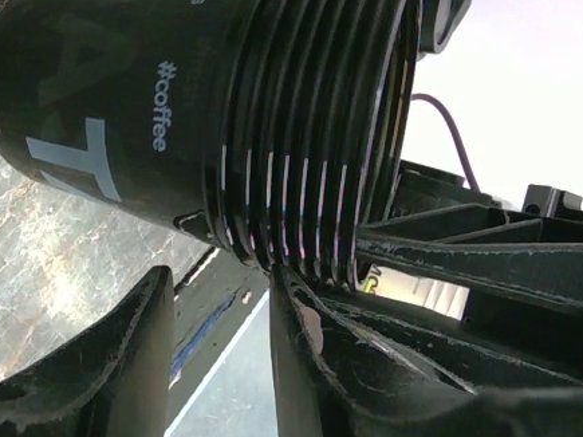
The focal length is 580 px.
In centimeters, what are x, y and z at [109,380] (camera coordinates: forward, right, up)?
(7.5, -2.4, -2.2)

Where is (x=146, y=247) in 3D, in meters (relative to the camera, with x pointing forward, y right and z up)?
(0.314, -0.081, -0.016)

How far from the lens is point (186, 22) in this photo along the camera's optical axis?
14.3cm

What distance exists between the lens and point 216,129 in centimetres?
13.6

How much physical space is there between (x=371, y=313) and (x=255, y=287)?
33.3 centimetres

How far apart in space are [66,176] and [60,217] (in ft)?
0.25

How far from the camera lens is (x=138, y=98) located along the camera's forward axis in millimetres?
145

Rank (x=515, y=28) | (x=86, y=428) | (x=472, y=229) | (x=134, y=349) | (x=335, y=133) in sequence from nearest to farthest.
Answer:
(x=86, y=428), (x=134, y=349), (x=335, y=133), (x=472, y=229), (x=515, y=28)

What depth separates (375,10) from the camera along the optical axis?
0.14 m

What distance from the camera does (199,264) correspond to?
385 mm

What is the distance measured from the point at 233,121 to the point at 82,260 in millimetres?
160

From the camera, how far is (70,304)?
267 mm

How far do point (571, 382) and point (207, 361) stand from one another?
0.34 metres

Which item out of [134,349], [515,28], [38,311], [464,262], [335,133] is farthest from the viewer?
[515,28]

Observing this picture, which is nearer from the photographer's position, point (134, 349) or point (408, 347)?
point (134, 349)

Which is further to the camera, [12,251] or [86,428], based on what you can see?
[12,251]

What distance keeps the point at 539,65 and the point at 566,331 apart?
0.60 meters

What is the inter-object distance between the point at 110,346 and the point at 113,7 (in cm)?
11.0

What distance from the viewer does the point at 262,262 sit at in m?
0.15

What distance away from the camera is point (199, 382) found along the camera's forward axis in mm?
446

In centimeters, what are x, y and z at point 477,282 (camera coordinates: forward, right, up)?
(15.2, 4.6, -1.6)

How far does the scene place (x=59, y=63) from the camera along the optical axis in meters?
0.16

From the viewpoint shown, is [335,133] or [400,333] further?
[400,333]
